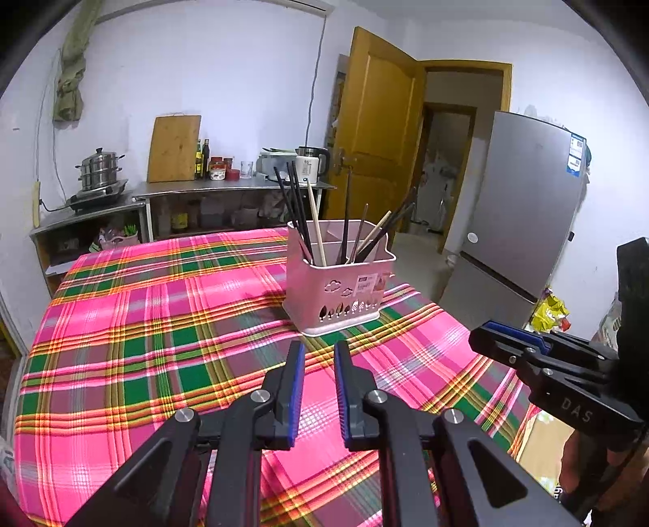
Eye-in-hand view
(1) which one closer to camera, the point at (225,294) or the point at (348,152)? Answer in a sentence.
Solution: The point at (225,294) sits closer.
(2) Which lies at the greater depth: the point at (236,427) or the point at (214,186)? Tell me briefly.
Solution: Farther: the point at (214,186)
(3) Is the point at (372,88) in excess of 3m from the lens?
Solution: Nope.
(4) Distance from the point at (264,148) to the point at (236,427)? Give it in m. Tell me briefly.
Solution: About 1.656m, straight-line.
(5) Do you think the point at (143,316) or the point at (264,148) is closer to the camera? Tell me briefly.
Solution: The point at (143,316), by the look of it.
